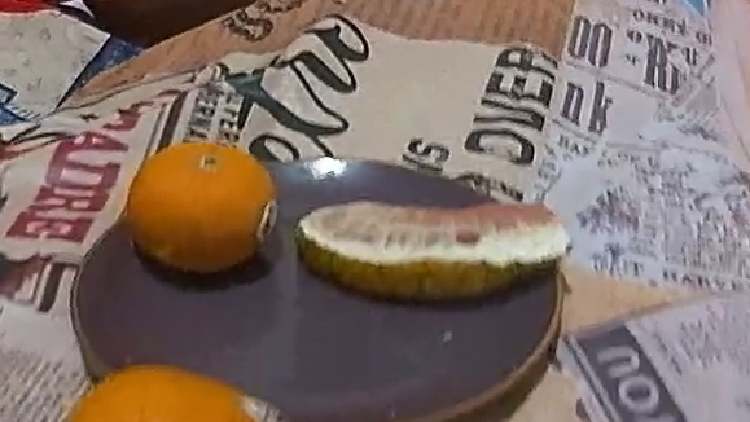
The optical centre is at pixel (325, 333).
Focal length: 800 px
What is the 3D position of the peeled pomelo wedge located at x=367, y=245 relative to the camera, given as x, y, z in millimeters with axes x right, y down, z forward? [25, -32, 323]
